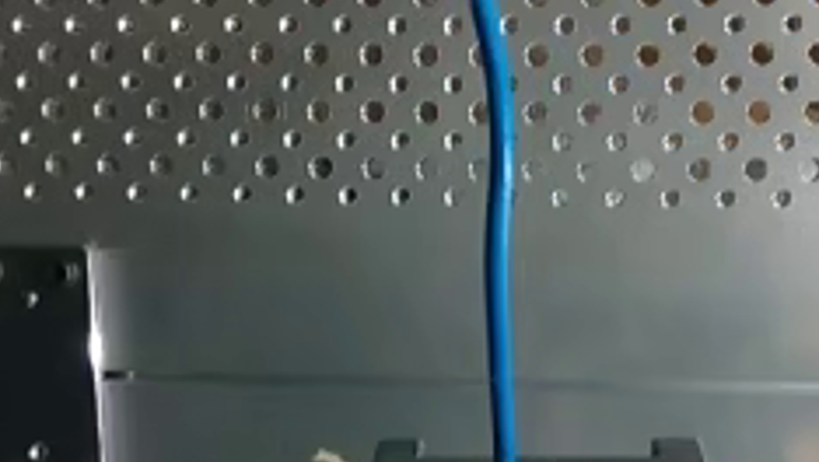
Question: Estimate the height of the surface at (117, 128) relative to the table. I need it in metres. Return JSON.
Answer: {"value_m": 0.000}

